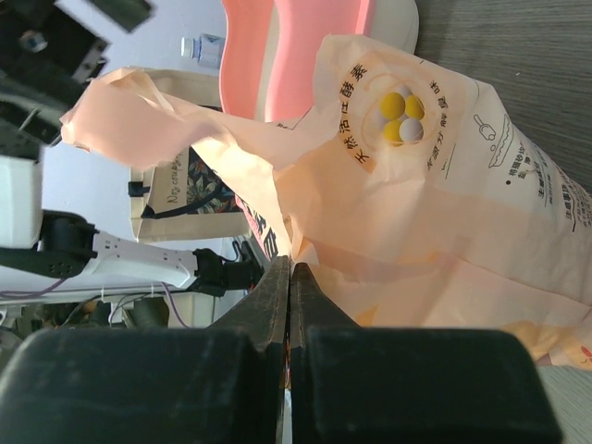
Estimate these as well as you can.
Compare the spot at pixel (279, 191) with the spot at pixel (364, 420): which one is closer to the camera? spot at pixel (364, 420)
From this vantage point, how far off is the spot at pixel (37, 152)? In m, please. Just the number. 0.410
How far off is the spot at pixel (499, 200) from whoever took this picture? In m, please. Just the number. 0.157
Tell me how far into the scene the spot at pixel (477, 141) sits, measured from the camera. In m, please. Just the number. 0.151
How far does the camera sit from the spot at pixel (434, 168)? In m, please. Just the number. 0.142
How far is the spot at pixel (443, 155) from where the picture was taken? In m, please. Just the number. 0.144
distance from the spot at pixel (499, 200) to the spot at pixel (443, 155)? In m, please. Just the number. 0.037
